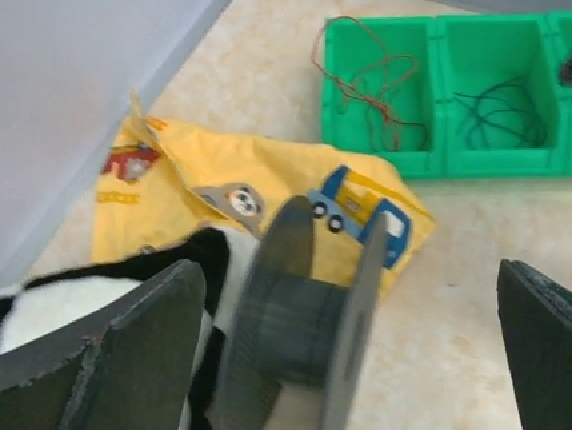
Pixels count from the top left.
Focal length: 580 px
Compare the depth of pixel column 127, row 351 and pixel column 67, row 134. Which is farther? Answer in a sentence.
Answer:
Between pixel column 127, row 351 and pixel column 67, row 134, the more distant from the lens is pixel column 67, row 134.
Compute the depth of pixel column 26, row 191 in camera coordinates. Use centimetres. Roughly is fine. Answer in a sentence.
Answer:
Pixel column 26, row 191 lies at roughly 63 cm from the camera.
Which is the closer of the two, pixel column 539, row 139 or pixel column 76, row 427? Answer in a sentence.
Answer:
From the camera's viewpoint, the closer of pixel column 539, row 139 and pixel column 76, row 427 is pixel column 76, row 427.
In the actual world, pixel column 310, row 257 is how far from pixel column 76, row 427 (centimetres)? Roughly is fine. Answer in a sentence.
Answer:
Between pixel column 310, row 257 and pixel column 76, row 427, the distance is 40 cm.
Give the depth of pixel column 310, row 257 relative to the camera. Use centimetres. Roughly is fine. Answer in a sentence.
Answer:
From the lens, pixel column 310, row 257 is about 48 cm away.
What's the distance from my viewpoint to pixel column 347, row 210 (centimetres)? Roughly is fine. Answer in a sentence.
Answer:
The z-distance from the camera to pixel column 347, row 210 is 55 cm.
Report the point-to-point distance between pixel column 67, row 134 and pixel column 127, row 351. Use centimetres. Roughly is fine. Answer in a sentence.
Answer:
distance from pixel column 67, row 134 to pixel column 127, row 351 is roughly 60 cm
